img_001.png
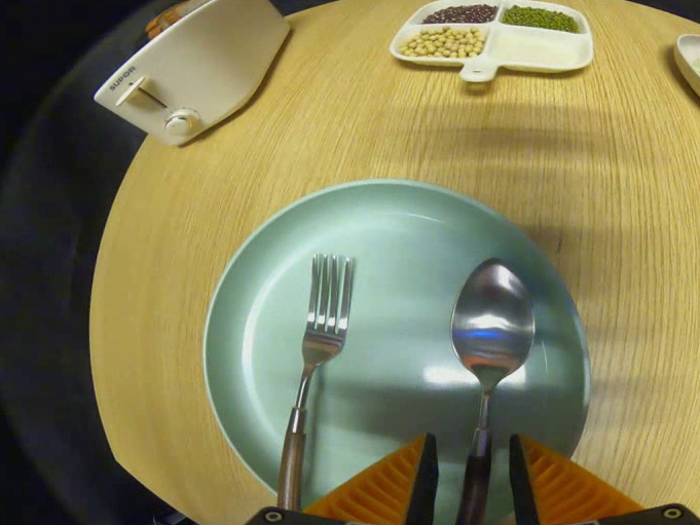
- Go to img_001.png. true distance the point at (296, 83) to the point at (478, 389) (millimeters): 326
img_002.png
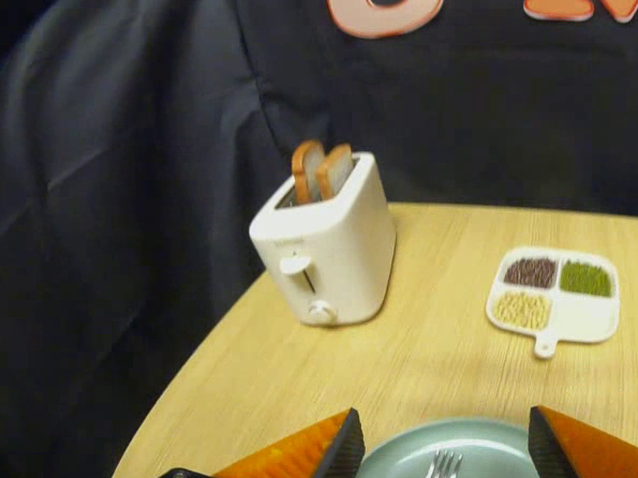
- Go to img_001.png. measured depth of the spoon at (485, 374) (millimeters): 137
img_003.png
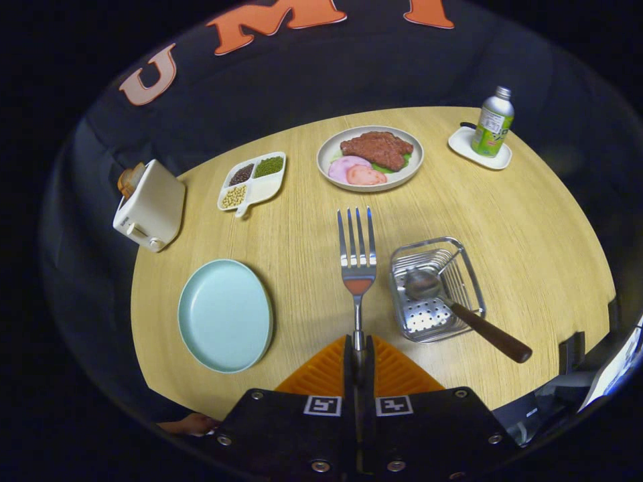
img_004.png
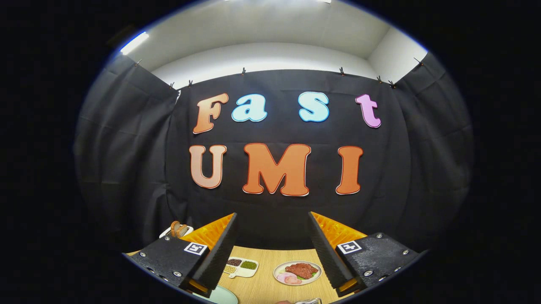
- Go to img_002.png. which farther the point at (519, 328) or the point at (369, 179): point at (369, 179)
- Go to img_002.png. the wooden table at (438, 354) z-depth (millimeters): 362
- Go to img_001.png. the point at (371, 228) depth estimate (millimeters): 185
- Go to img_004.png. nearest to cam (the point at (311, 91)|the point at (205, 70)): point at (311, 91)
